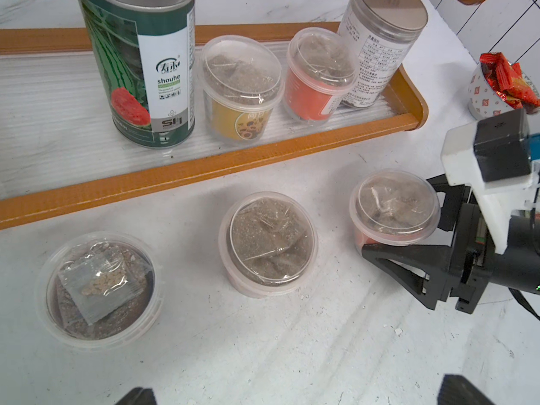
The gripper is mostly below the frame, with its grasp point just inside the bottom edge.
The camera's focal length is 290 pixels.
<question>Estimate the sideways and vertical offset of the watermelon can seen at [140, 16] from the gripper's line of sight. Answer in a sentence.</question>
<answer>The lateral and vertical move bringing the gripper in line with the watermelon can seen at [140, 16] is 8 centimetres left and 12 centimetres up.</answer>
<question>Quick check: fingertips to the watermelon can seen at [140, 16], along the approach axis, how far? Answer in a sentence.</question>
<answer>For the fingertips to be even with the watermelon can seen at [140, 16], the arm must advance 15 centimetres.</answer>
